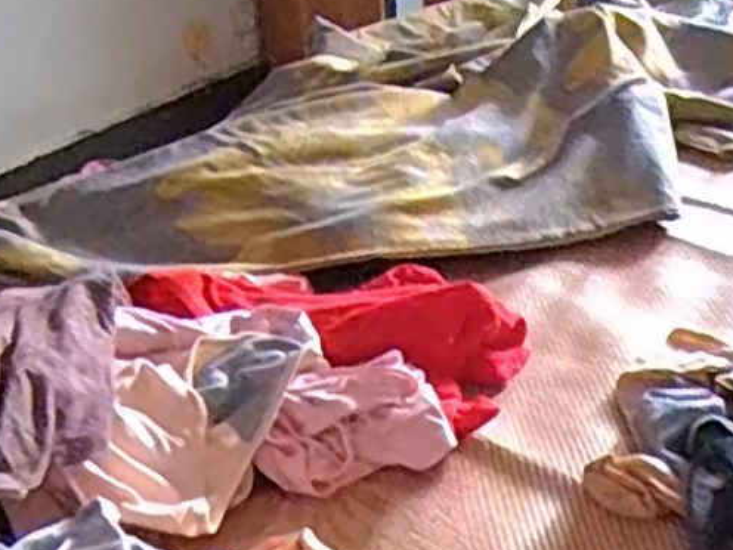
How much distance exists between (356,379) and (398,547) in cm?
13.6

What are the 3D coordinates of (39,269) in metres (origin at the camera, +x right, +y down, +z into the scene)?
(-0.324, -0.005, 1.000)

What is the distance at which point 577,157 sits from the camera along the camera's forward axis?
1.099 meters

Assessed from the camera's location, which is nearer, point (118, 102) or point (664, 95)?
point (664, 95)

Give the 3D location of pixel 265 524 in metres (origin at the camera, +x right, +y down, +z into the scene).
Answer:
(-0.071, 0.174, 0.703)

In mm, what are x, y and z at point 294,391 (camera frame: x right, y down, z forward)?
(-54, 88, 758)

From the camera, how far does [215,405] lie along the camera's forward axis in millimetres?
743

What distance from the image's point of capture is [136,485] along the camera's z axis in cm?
69.0

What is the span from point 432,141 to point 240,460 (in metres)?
0.525

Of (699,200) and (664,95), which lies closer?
(699,200)

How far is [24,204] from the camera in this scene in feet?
3.718

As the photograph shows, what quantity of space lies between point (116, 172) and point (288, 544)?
23.29 inches

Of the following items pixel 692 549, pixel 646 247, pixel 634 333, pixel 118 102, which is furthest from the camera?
pixel 118 102

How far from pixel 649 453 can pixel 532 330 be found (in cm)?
19.4

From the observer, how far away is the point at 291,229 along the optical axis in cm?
99.9

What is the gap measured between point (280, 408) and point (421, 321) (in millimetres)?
142

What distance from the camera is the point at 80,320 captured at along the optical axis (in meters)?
0.708

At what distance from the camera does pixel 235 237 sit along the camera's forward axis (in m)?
1.006

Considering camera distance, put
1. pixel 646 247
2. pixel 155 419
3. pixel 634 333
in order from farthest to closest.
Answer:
pixel 646 247 → pixel 634 333 → pixel 155 419

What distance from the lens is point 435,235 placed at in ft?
3.241

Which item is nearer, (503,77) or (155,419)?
(155,419)

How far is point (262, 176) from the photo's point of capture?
109.6 cm

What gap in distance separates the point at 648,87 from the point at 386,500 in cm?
69.7
